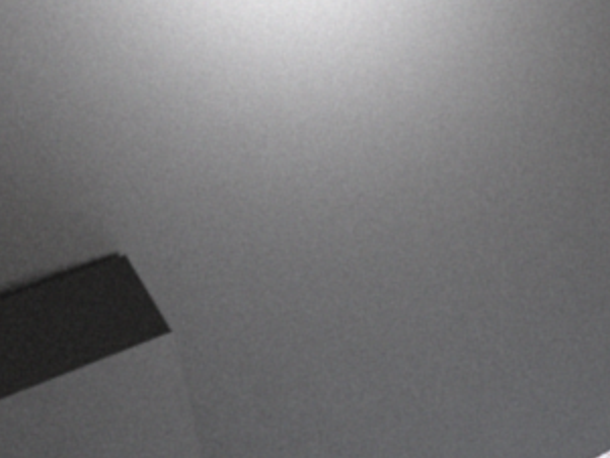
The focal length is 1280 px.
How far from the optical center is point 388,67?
262 millimetres

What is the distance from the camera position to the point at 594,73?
0.289 m

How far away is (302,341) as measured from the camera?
0.297 metres

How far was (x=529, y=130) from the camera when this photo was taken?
0.953 feet
